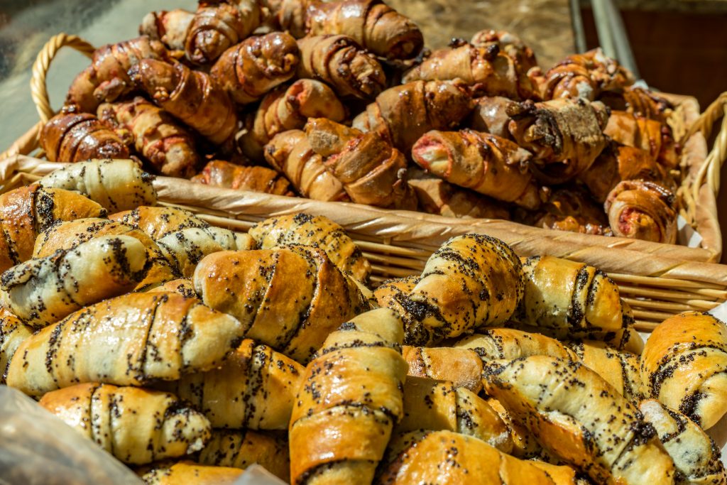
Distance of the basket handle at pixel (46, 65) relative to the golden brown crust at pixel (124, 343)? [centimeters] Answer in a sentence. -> The golden brown crust at pixel (124, 343) and the basket handle at pixel (46, 65) sit about 39.2 centimetres from each other.
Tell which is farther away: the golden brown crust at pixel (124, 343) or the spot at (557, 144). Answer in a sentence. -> Ranking the golden brown crust at pixel (124, 343) and the spot at (557, 144) by depth, the farther comes out as the spot at (557, 144).
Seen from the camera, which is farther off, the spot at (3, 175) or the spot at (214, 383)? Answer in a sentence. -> Of the pair the spot at (3, 175) and the spot at (214, 383), the one farther out is the spot at (3, 175).
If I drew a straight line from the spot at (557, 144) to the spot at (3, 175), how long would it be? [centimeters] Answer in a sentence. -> Taking depth into account, the spot at (557, 144) and the spot at (3, 175) are 40.2 centimetres apart.
